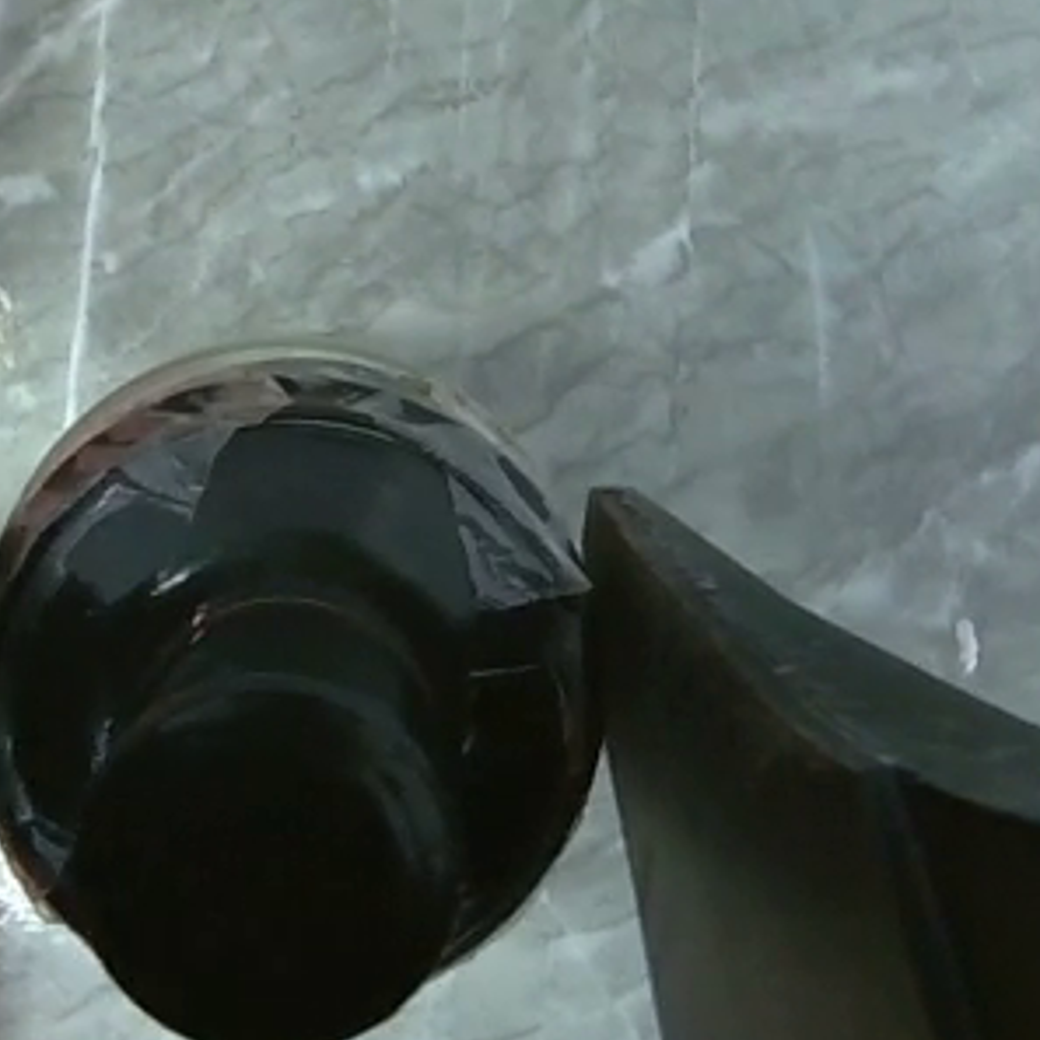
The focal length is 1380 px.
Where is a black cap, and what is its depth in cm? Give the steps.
Pixel: (257, 880)
Edges: (185, 1035), (389, 628)
Span in the image = √((389 − 185)² + (1035 − 628)²) = 455 px
True span ≈ 3.2 cm
Depth = focal length × true span ÷ span in the image = 1380 × 3.2 ÷ 455 = 9.7 cm
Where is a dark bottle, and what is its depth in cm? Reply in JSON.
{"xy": [281, 716], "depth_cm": 9.5}
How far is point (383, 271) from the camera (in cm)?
22.9
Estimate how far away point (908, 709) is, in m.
0.086
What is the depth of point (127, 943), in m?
0.093
